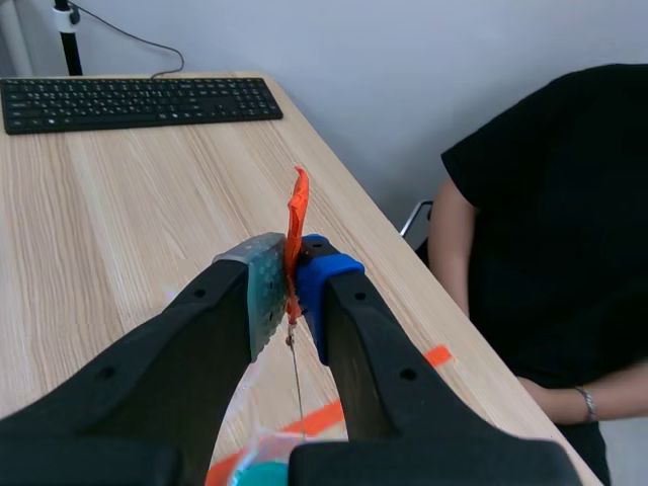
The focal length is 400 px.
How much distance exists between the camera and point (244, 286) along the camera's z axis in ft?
0.325

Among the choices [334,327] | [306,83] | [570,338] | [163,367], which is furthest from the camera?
[306,83]

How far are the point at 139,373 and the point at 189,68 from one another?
92.2 centimetres

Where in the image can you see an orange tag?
(295, 228)

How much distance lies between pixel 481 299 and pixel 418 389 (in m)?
0.671

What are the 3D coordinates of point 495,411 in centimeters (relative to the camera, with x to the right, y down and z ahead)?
(19.6, 20.2, 46.5)

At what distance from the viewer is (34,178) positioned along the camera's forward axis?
50.6 centimetres

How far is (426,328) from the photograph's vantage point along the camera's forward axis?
518 millimetres

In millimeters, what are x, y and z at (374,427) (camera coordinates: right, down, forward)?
(8, 32, 67)

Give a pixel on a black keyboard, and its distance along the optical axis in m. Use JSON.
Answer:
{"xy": [132, 100], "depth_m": 0.638}

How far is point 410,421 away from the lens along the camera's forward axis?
0.189 feet

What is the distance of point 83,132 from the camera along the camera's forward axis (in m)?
0.584

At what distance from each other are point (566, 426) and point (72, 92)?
0.964 metres

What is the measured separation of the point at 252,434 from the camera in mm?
380

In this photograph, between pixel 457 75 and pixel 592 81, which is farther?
pixel 457 75

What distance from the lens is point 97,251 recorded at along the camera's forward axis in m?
0.463

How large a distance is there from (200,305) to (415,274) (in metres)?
0.516

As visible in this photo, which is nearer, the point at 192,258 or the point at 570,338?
the point at 192,258

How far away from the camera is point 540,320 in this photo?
630mm
